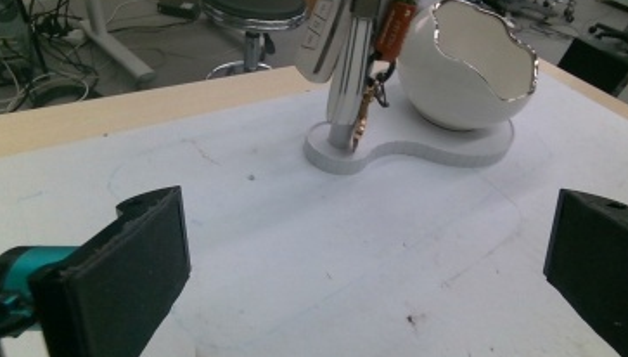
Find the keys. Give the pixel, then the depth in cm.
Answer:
[343,26], 24.2 cm

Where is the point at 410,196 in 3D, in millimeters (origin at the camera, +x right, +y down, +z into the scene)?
(81, 15, 311)

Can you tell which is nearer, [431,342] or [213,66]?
[431,342]

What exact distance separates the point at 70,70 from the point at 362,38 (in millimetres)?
1543

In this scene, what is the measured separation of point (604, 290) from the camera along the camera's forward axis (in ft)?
0.24

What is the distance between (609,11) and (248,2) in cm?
421.2

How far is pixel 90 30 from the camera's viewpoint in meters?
1.54

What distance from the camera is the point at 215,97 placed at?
400 mm

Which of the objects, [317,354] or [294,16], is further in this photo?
[294,16]

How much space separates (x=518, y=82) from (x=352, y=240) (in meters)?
0.24

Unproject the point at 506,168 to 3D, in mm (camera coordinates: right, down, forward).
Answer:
(190, -10, 363)

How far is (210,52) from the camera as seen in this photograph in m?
1.73

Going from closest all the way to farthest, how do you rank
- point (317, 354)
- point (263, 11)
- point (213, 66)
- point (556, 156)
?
point (317, 354)
point (556, 156)
point (263, 11)
point (213, 66)

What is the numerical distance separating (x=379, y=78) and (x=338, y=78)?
0.03 metres

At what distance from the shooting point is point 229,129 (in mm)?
339

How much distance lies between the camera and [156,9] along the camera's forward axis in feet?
6.44

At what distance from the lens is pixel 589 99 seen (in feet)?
1.71

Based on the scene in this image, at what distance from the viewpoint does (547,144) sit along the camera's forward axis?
0.41 metres

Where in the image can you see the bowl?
[471, 59]
